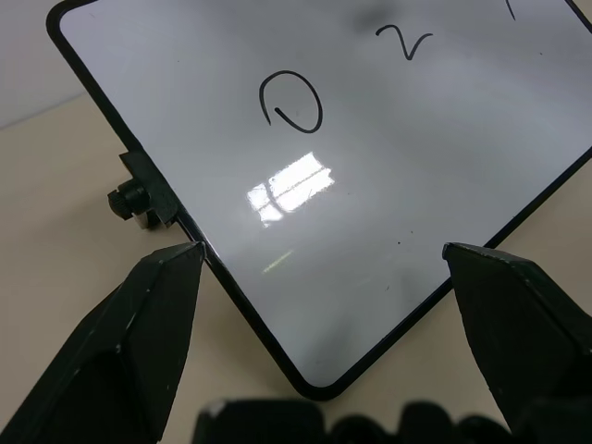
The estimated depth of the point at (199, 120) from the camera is 154 millimetres.
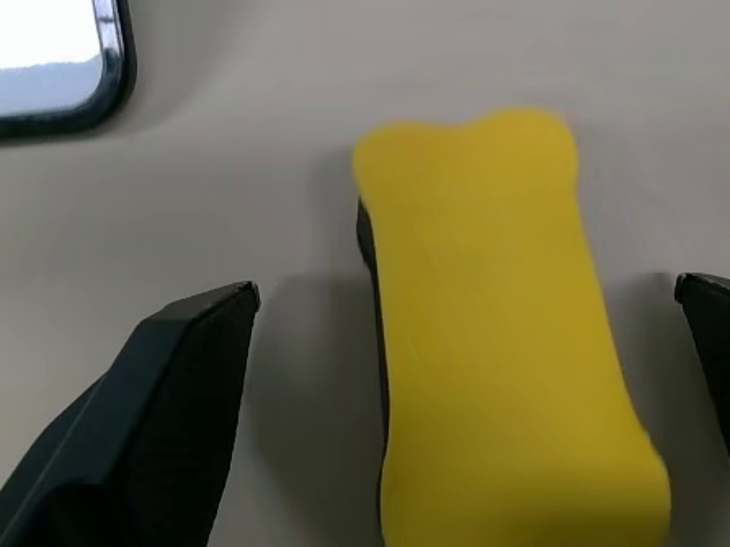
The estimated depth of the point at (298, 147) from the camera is 125 millimetres.
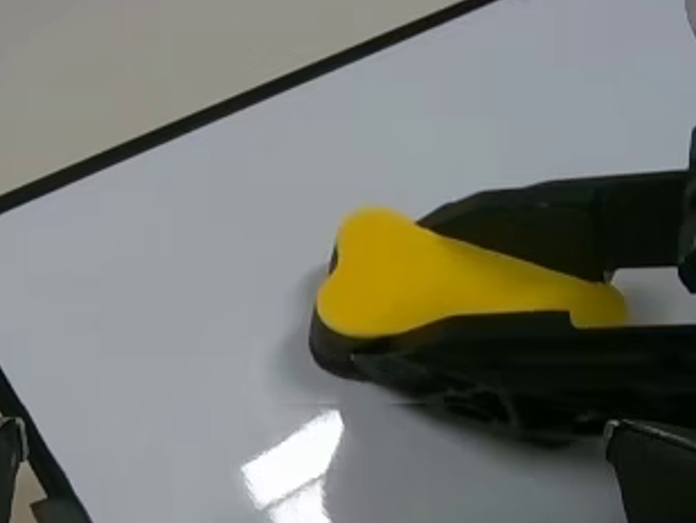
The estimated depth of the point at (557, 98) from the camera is 264 millimetres.
